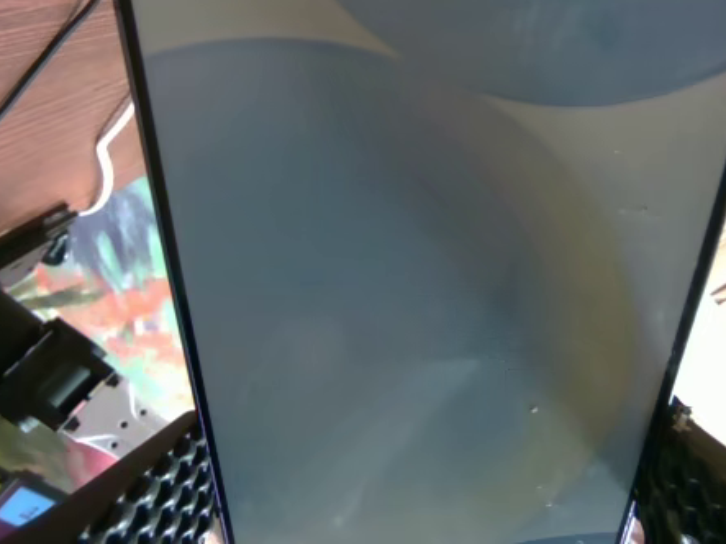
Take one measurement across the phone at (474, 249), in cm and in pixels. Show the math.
Physical size ≈ 7.5 cm
Opposite edges: (164, 249), (713, 249)
Size in the image = 713 - 164 = 549 px
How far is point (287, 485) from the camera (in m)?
0.090
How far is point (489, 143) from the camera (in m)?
0.065
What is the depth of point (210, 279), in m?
0.074
